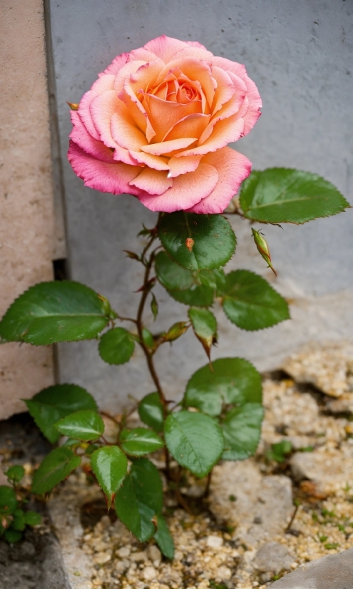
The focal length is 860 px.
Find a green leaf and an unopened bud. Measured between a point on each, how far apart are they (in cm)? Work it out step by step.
Green leaf: at (289, 196), depth ≈ 50.5 cm
Unopened bud: at (263, 248), depth ≈ 44.0 cm
Gap across the image ≈ 4.0 cm
Depth gap = 50.5 - 44.0 = 6.5 cm
Straight-line distance = sqrt(gap across the image^2 + depth gap^2) = sqrt(4.0^2 + 6.5^2) = 7.6 cm
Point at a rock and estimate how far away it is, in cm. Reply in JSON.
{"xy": [251, 501], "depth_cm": 57.2}
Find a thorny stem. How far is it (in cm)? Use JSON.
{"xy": [140, 334], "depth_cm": 51.2}
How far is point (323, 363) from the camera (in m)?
0.674
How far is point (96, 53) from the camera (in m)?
0.503
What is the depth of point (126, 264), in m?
0.578
